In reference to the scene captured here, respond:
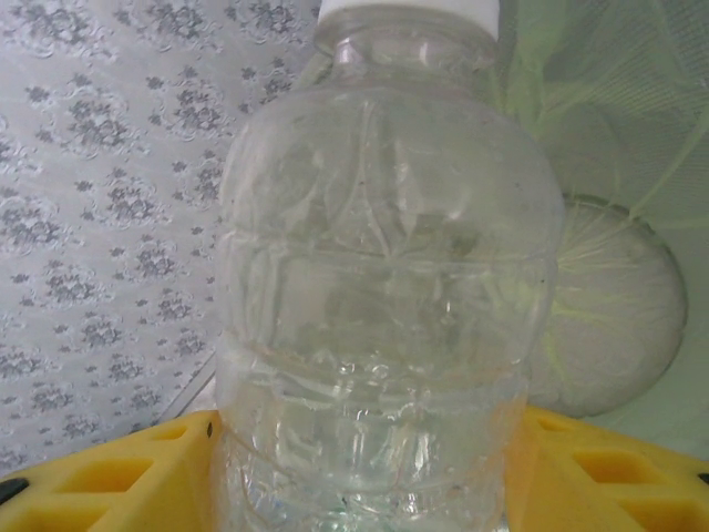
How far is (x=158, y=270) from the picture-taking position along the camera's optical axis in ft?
1.661

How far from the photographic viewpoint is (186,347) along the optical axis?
24.48 inches

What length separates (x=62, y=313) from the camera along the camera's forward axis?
0.468 m

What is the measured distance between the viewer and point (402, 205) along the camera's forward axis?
8.9 centimetres

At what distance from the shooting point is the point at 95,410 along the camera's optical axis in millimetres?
597

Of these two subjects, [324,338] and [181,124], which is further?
[181,124]

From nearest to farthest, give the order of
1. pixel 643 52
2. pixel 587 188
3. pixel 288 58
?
pixel 643 52, pixel 587 188, pixel 288 58

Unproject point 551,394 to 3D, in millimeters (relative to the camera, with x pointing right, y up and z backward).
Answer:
(181, -118, -400)

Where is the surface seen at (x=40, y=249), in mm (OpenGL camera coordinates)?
(-302, 16, -409)

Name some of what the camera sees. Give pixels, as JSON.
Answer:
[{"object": "clear bottle", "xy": [377, 277]}]

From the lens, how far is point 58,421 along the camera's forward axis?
56.9cm

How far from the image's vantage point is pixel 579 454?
0.230 feet

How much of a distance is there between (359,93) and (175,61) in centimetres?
34.6

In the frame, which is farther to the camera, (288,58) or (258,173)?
(288,58)

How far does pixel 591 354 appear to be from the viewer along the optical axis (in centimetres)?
38.8

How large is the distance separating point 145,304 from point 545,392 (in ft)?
1.503

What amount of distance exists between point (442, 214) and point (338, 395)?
42 millimetres

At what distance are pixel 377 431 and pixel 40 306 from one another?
496 mm
